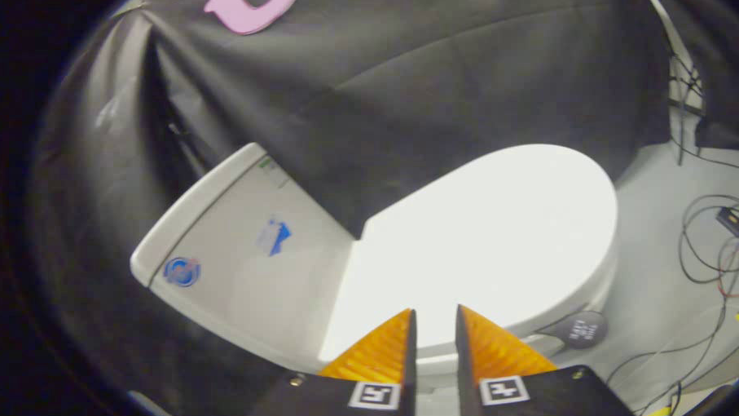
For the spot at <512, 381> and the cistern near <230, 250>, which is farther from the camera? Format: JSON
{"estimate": "cistern near <230, 250>"}
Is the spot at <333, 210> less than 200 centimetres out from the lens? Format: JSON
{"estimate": true}
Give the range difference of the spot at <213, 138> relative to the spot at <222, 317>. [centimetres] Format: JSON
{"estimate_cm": 36}
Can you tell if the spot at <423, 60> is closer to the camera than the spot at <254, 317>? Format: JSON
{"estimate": false}
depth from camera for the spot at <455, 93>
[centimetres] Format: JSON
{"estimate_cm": 56}
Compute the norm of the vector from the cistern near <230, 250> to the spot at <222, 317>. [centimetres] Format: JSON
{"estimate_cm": 10}
